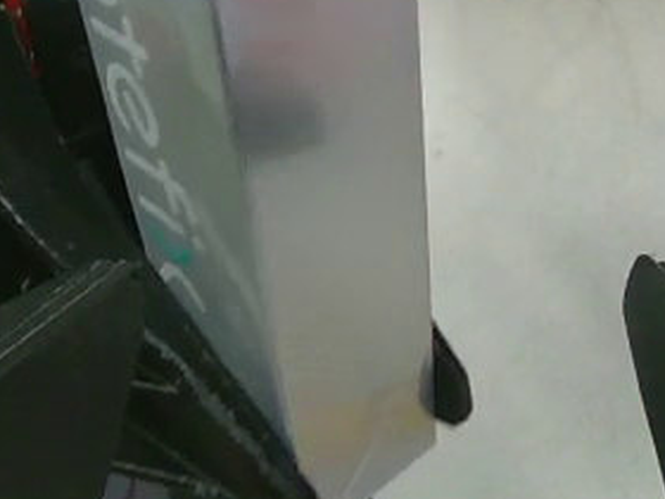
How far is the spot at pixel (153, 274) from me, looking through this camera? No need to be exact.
about 8 inches

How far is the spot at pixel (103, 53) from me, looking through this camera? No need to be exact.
about 6 inches

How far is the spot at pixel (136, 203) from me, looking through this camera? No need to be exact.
about 7 inches

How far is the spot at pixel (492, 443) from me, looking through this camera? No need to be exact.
about 19 inches

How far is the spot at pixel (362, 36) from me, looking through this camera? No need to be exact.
about 6 inches

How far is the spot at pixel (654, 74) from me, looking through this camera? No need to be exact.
about 19 inches

